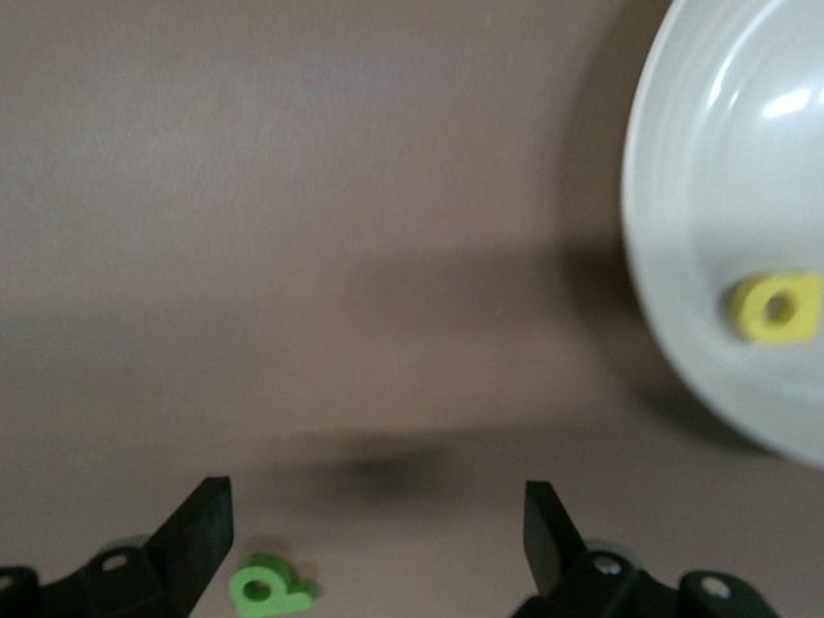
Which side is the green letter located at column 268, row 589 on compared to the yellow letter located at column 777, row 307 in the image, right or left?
Left.
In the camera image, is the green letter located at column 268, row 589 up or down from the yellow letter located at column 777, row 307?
Down.
